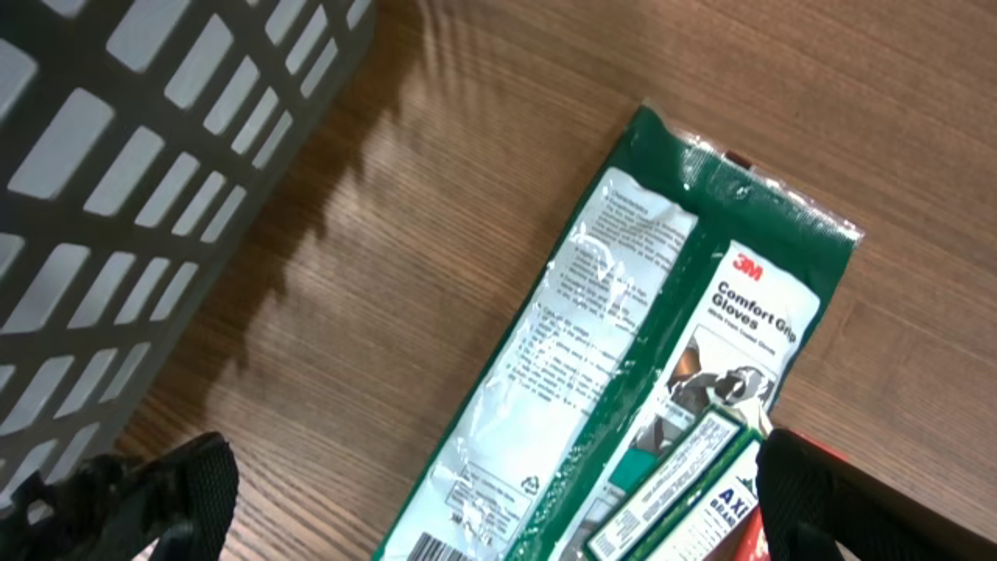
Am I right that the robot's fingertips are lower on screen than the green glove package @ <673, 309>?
Yes.

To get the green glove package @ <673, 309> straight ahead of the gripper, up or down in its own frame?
Shift down.

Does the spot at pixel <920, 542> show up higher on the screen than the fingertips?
No.

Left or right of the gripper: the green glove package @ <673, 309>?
That's right.

